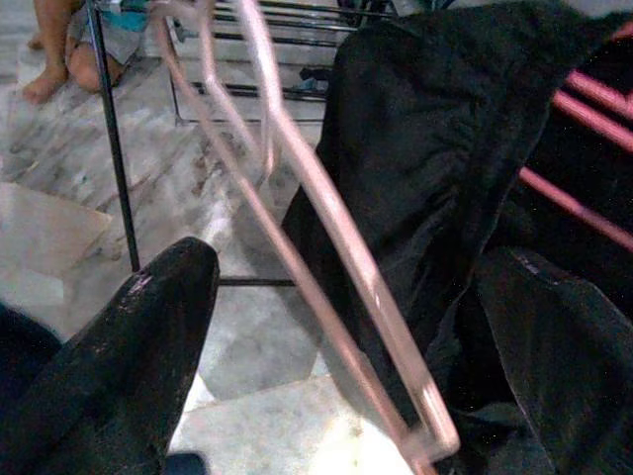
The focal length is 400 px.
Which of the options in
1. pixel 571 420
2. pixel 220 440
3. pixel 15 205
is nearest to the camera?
pixel 571 420

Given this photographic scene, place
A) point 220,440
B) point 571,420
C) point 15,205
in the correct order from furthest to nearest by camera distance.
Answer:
point 15,205 > point 220,440 > point 571,420

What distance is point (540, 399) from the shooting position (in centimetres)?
7.5

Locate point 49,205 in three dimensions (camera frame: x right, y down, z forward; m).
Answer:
(-0.639, -0.060, 0.957)

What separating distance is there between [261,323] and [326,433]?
24.6cm

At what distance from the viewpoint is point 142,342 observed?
63 millimetres

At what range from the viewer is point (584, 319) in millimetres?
65

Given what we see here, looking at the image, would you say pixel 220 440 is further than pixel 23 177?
No

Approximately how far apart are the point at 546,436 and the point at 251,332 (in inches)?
30.75

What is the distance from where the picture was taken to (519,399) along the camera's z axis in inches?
3.23

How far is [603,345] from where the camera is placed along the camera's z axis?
0.06m

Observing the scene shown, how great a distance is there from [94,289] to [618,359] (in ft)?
3.14

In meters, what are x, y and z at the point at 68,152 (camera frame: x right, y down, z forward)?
(-0.663, -0.208, 1.068)

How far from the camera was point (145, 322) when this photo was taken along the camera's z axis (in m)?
0.07

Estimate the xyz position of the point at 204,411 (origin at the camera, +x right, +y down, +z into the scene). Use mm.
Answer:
(-201, 324, 715)

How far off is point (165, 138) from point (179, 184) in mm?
190

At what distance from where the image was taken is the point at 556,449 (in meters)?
0.07

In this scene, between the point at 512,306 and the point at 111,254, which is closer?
the point at 512,306

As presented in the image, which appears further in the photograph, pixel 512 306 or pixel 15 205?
pixel 15 205

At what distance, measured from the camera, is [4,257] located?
864mm

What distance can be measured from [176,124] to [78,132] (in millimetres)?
266

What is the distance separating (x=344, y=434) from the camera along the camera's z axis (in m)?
0.72

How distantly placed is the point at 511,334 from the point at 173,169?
3.533 feet
